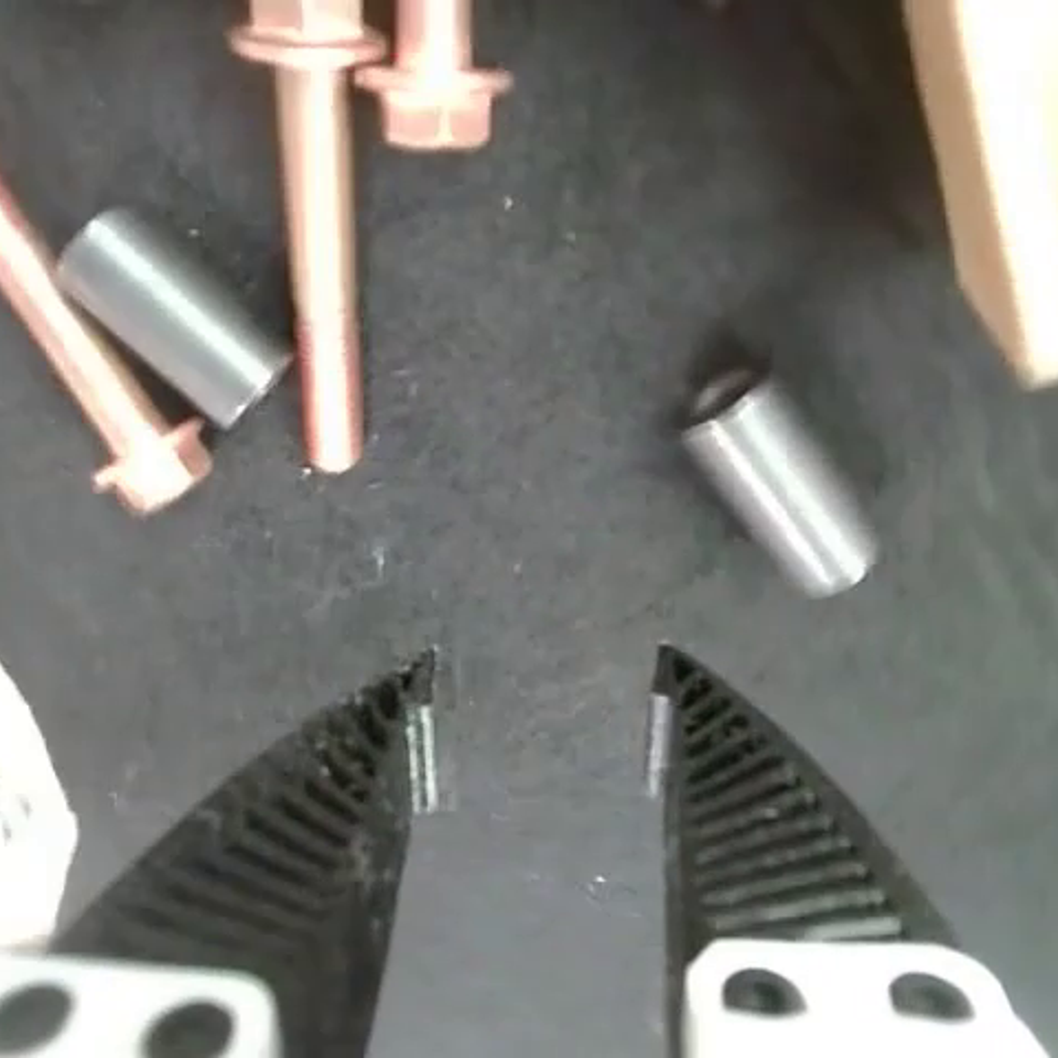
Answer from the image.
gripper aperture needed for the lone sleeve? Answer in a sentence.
Measured across, the lone sleeve comes to 19 mm.

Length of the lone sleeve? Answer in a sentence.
In real life, the lone sleeve is about 47 mm long.

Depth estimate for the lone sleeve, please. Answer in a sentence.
The distance between the lens and the lone sleeve is 173 mm.

